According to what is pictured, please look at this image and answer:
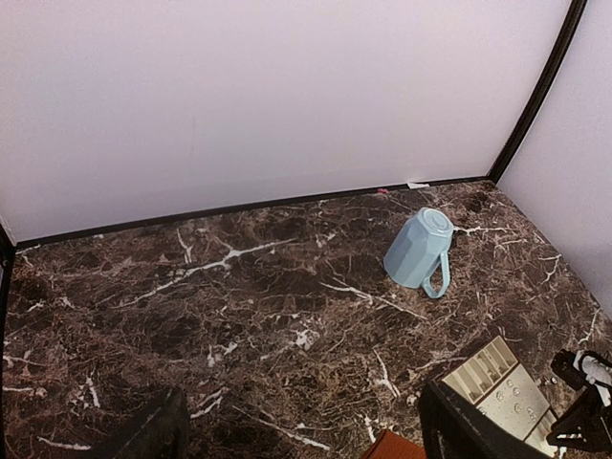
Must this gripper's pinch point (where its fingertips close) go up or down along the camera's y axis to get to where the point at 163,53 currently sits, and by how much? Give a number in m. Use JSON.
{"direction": "up", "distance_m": 0.273}

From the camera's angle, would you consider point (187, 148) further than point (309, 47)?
Yes

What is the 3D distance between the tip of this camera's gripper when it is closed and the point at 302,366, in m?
0.299

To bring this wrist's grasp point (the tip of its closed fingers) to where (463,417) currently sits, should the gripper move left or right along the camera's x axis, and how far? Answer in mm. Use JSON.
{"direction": "right", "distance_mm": 39}

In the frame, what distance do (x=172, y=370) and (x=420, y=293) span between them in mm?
373

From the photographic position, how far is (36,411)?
250 mm

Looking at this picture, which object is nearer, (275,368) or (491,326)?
(275,368)

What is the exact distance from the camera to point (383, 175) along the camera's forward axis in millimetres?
677

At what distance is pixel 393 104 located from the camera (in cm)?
54.7

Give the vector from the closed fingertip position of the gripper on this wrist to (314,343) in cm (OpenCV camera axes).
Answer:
(1.8, 8.7, 30.4)

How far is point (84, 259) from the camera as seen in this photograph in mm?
409

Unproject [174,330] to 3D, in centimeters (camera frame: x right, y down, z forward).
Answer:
(-15.1, 12.2, 37.2)

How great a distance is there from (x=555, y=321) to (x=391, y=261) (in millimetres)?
376

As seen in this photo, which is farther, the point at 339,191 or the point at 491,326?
the point at 339,191

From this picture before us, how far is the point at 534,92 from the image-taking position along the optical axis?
0.670 m

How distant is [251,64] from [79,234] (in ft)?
1.189

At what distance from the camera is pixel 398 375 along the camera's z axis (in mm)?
381

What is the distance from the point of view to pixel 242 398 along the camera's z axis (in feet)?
1.083

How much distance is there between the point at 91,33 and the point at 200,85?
162 millimetres

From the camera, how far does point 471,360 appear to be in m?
0.391

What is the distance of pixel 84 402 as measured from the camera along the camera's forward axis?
279 mm

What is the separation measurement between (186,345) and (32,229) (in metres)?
0.336

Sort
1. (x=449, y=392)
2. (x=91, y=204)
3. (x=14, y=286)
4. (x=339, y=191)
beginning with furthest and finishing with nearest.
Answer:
(x=339, y=191) > (x=91, y=204) > (x=14, y=286) > (x=449, y=392)

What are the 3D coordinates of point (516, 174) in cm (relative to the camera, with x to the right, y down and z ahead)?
(64.3, -16.6, 80.9)

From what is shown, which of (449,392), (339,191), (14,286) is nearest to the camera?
(449,392)

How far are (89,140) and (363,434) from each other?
507 mm

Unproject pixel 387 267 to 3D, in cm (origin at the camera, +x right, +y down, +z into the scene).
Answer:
(14.1, 5.7, 50.3)
